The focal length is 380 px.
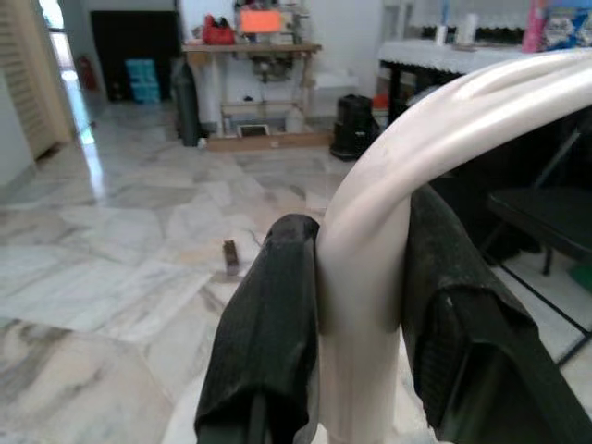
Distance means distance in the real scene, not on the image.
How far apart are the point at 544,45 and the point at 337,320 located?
1.76 metres

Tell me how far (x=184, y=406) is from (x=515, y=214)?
1.01 m

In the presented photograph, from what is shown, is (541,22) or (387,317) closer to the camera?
(387,317)

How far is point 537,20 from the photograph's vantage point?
1404 millimetres

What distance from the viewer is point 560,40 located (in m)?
1.37

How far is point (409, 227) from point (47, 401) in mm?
1185

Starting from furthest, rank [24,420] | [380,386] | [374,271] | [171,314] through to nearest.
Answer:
[171,314] → [24,420] → [380,386] → [374,271]

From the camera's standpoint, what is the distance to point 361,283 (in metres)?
0.07

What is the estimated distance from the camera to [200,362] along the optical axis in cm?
105.2

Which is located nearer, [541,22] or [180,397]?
[180,397]

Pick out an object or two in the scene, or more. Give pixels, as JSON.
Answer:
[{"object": "dustpan handle", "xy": [416, 157]}]

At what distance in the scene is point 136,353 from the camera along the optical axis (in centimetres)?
107.7

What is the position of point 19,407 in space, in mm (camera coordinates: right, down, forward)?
(-688, 481, 936)

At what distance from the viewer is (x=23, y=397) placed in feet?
3.14

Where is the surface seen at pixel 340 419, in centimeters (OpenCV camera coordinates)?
(1.2, 5.5, 10.0)

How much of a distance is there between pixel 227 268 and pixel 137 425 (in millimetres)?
630

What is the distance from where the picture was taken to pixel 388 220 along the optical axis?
0.07 m

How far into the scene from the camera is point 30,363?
1045 millimetres
